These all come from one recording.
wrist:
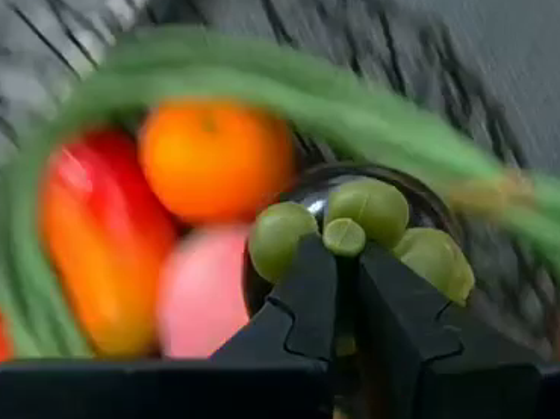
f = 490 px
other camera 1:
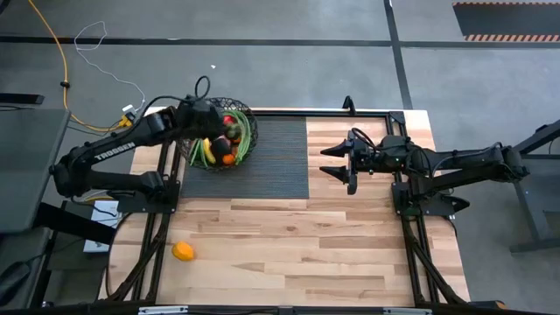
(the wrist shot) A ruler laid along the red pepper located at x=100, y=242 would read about 11.2 centimeters.
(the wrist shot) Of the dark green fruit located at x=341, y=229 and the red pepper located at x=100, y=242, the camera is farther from the red pepper.
